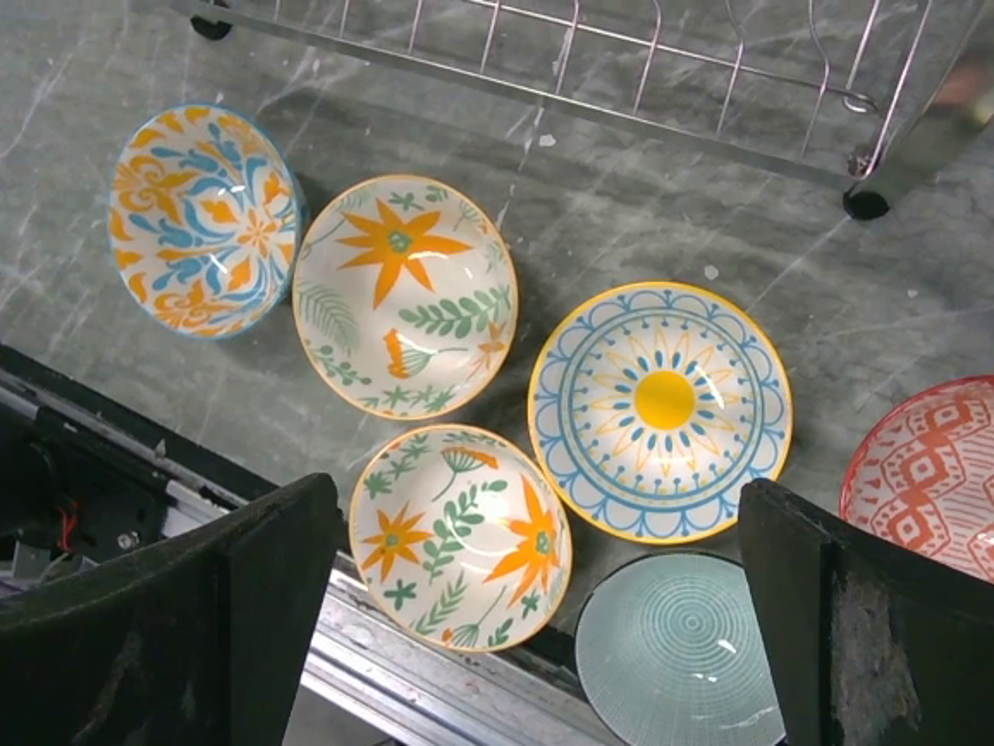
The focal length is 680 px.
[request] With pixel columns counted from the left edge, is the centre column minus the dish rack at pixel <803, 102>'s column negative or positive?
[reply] negative
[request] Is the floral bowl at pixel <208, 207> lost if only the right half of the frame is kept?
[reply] yes
